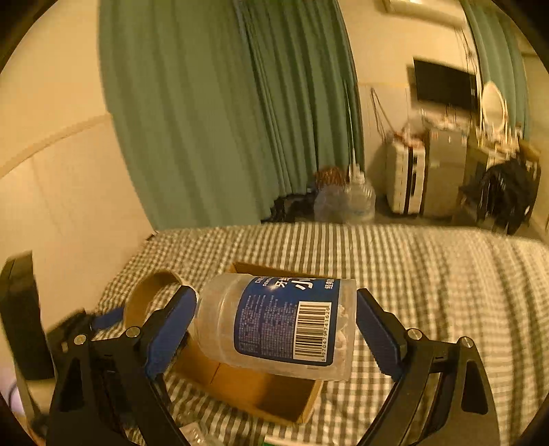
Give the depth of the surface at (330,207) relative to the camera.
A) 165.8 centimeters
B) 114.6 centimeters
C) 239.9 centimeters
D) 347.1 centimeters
A
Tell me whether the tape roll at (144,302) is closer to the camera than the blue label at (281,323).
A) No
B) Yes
A
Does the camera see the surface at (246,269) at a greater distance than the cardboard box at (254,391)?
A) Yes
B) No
A
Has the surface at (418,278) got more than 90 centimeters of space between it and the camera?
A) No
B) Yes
A
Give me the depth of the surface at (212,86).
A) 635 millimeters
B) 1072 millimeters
B
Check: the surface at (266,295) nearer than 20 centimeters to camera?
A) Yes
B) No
A
